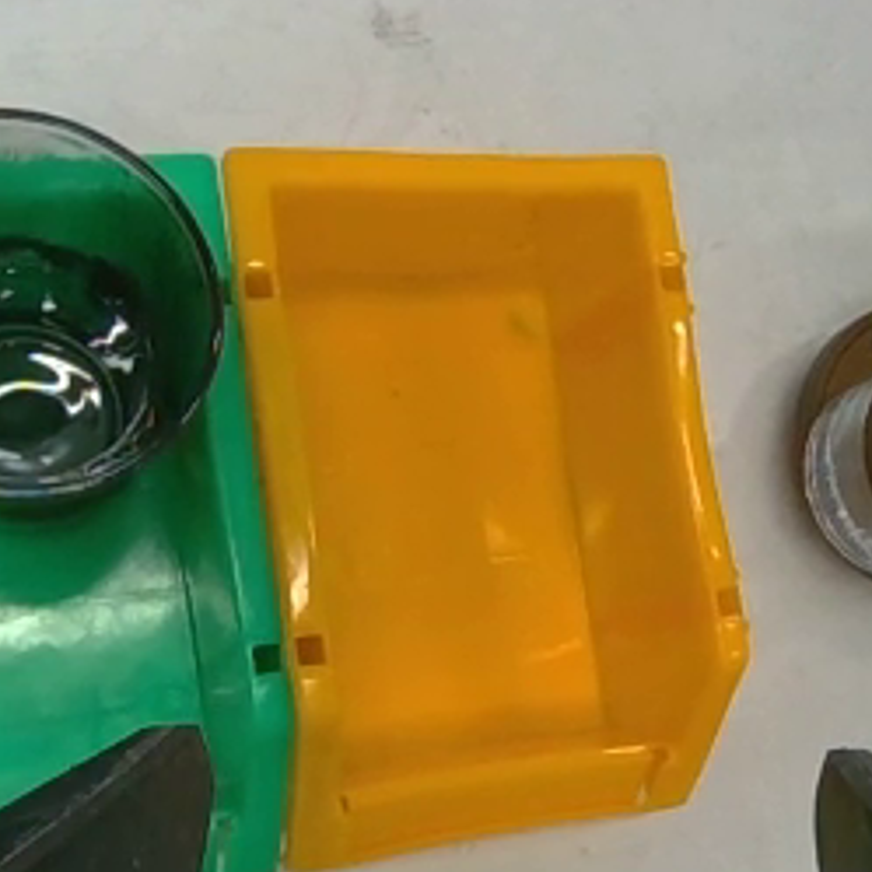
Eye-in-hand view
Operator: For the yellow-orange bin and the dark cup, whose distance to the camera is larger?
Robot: The yellow-orange bin is deeper.
